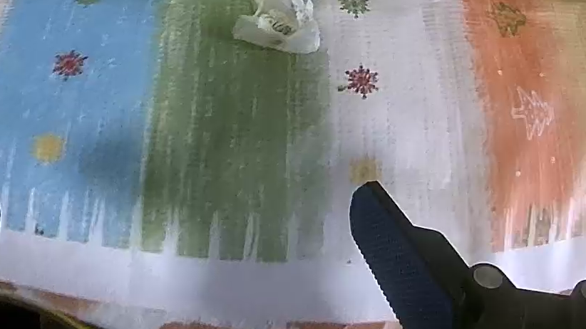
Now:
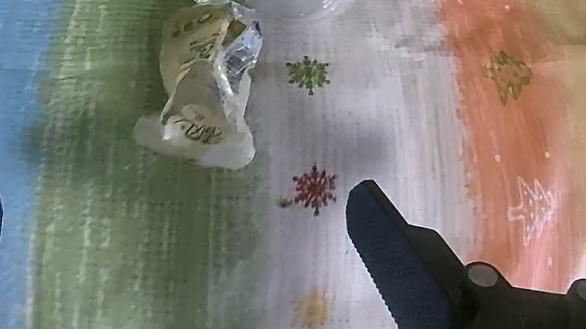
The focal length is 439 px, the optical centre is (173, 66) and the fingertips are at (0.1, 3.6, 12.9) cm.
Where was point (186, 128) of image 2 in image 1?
[272, 22]
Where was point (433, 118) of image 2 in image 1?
[448, 41]
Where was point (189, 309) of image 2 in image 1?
[272, 162]
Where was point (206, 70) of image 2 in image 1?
out of view
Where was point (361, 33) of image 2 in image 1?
out of view
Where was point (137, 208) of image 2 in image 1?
[232, 88]
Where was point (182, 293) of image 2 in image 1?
[267, 149]
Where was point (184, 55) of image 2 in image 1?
out of view
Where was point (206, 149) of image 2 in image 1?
[286, 39]
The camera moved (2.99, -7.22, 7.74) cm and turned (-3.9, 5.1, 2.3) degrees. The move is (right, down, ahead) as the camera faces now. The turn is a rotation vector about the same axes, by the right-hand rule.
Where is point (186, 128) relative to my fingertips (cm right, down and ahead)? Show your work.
Match in image 1: (272, 22)
Lens distortion: small
Corrected for the turn = (272, 22) rotated by (3.9, -5.1, -2.3) degrees = (230, -11)
Shift in y = -11 − 128 = -139 px
Pixels from centre = -11 − 66 = -77 px
Depth = (focal length × move down − pixels from centre × move ahead) ÷ shift = (439 × (-7.22) − (-77) × 7.74) ÷ (-139) = (-3169.58 − (-595.98)) ÷ (-139) = -2573.6 ÷ (-139) = 18.5 cm
Right of the camera = (x − centre x) × depth ÷ focal length = (186 − 173) × 18.5 ÷ 439 = 0.5 cm
Down from the camera = (y − centre y) × depth ÷ focal length = (128 − 66) × 18.5 ÷ 439 = 2.6 cm
Offset = (right, down, depth) − fingertips = (0.5, 2.6, 18.5) − (0.1, 3.6, 12.9) = (0.4, -1.0, 5.6) cm
Between the fingers? no
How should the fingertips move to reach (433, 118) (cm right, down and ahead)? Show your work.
Match in image 1: (448, 41)
Lens distortion: too large to triangulate
Depth by eye ≈ 20.3 cm
Right of the camera ≈ 13.9 cm
Down from the camera ≈ 2.8 cm
Offset = (right, down, depth) − fingertips = (13.9, 2.8, 20.3) − (0.1, 3.6, 12.9) = (13.8, -0.8, 7.4) cm
Between the fingers? no
